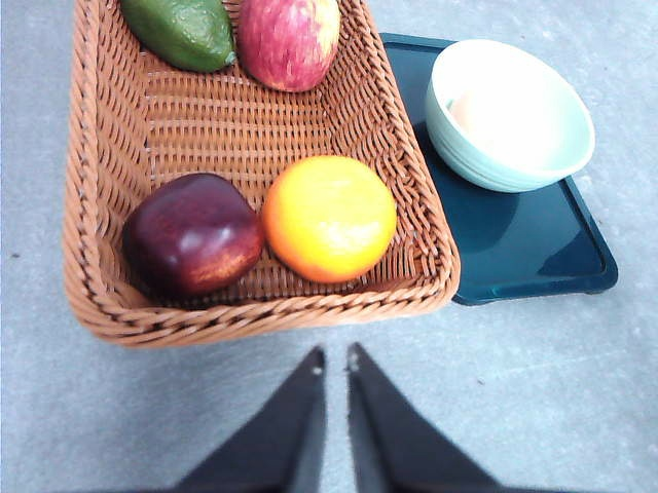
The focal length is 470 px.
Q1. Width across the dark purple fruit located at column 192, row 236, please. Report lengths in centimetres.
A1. 6 centimetres

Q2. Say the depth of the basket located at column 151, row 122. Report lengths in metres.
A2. 0.31 metres

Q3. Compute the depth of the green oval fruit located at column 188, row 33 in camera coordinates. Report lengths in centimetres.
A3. 31 centimetres

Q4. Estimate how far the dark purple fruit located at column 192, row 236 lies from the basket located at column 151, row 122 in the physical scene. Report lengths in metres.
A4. 0.13 metres

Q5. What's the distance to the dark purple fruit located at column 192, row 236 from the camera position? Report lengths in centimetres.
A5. 22 centimetres

